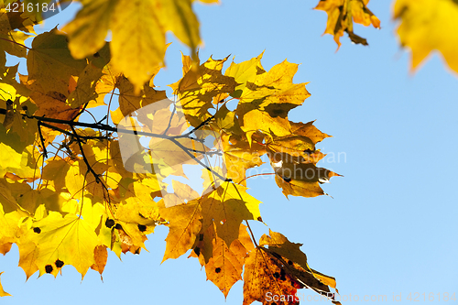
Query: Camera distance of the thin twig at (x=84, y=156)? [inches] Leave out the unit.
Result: 23.1
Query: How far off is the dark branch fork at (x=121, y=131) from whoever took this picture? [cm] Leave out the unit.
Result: 58.7
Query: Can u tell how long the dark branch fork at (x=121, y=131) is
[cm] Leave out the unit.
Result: 35.6
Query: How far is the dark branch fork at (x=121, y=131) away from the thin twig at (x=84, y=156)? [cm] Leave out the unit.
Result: 7.0
